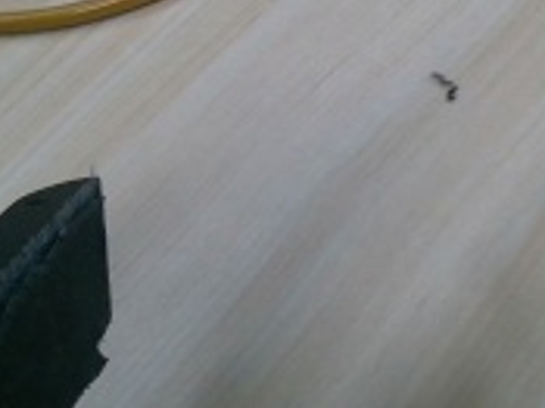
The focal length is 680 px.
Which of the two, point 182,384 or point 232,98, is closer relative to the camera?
point 182,384

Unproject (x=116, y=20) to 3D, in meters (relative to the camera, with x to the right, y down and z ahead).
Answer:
(-0.040, -0.047, 0.173)

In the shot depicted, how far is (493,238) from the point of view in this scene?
0.140 metres

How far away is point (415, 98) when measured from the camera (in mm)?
156

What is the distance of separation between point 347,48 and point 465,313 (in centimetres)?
7.0

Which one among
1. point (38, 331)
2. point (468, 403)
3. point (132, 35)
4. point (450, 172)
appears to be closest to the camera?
point (38, 331)

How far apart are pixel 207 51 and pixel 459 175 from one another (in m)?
0.068

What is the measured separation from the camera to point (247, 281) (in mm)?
140

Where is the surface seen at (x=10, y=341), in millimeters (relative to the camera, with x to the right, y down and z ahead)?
(-27, 14, 71)

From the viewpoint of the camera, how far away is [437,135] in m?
0.151

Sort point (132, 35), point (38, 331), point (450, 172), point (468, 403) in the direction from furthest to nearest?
point (132, 35) > point (450, 172) > point (468, 403) > point (38, 331)

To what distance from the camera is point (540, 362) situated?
0.128m

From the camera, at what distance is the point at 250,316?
0.137m

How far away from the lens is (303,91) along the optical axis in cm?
15.9

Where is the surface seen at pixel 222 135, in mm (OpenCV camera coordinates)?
(-11, -16, 156)

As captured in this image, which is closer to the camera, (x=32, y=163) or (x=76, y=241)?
(x=76, y=241)

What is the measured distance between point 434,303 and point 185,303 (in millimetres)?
50

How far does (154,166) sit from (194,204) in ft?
0.045

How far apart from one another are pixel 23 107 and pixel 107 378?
2.76 inches

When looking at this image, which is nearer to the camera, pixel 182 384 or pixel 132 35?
pixel 182 384

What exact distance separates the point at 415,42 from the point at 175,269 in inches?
3.12

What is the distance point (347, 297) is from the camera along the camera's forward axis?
13.7cm

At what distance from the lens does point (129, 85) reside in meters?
0.164
